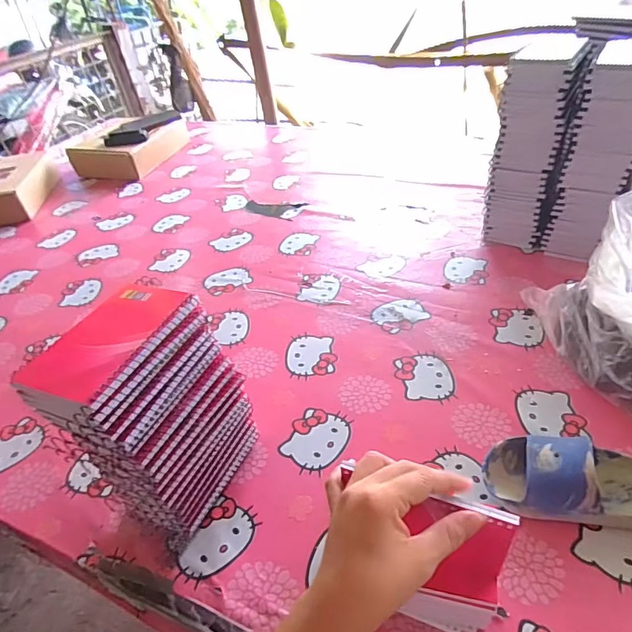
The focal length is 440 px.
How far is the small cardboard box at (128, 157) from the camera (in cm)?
121.0
